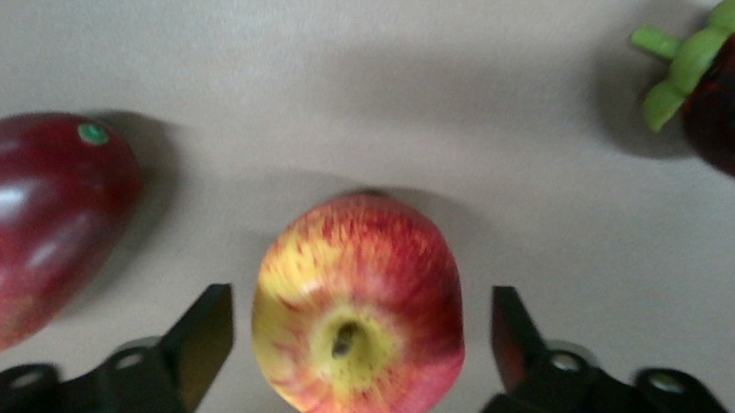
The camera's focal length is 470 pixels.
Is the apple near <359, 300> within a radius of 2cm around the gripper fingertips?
Nope
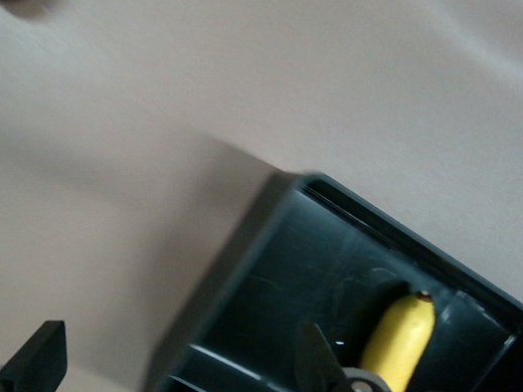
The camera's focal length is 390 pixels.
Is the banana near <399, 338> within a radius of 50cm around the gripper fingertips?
Yep
